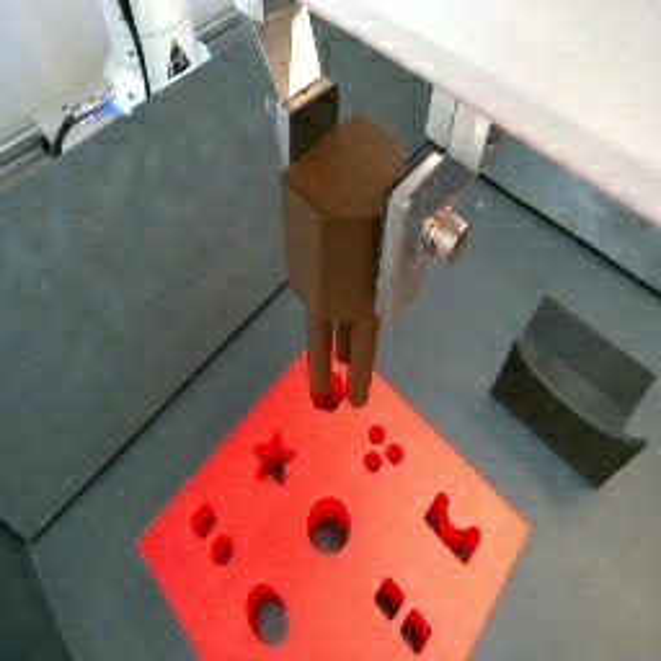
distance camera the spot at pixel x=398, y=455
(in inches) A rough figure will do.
around 14 inches
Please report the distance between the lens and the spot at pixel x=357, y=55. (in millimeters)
around 502 millimeters
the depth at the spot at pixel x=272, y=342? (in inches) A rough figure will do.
around 19 inches
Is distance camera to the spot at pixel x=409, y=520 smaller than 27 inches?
yes
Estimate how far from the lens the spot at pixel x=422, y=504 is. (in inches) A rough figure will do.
around 13 inches
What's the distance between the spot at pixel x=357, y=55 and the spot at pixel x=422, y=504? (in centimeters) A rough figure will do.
around 41 centimeters
